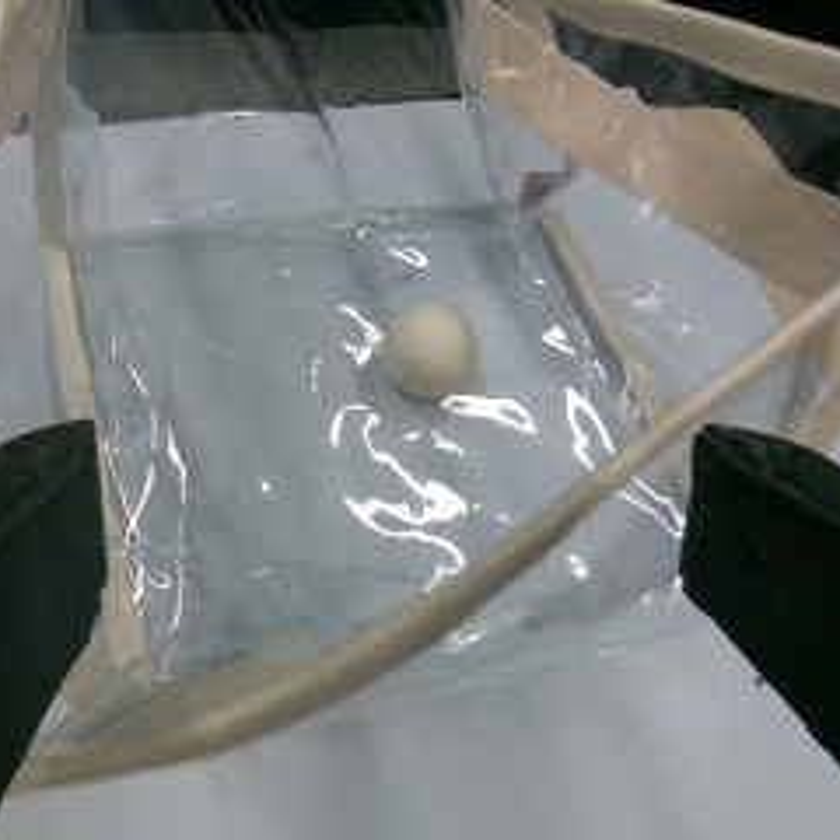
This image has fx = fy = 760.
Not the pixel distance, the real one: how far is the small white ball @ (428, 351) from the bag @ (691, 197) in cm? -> 12.0cm
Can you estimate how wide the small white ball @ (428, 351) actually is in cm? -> 4.0cm
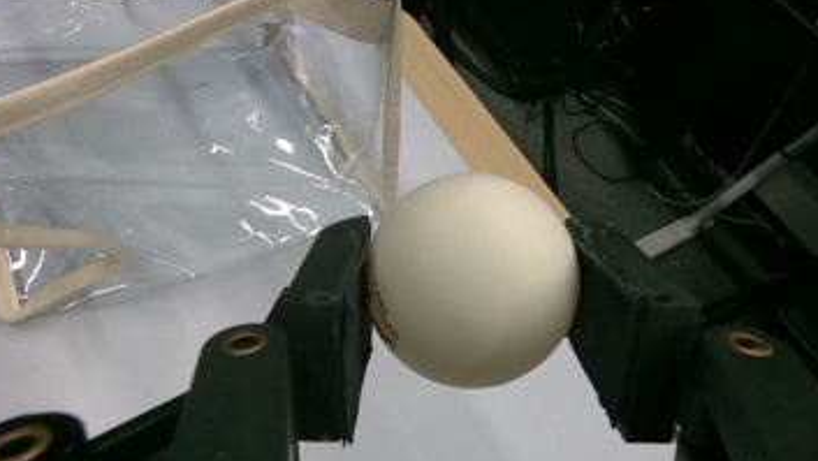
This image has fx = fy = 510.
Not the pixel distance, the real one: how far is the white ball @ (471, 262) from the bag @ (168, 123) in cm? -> 36.0cm
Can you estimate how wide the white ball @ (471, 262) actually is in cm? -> 3.6cm
